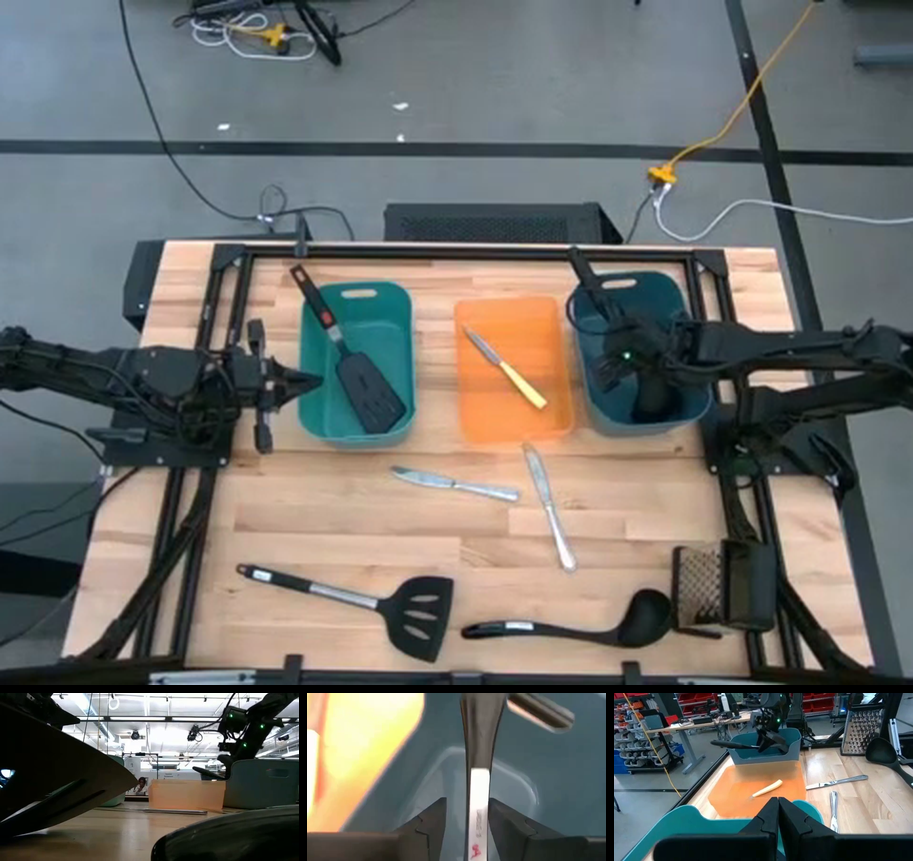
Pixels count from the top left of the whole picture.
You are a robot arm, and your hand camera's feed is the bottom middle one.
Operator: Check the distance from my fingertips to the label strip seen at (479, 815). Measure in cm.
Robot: 1.5 centimetres.
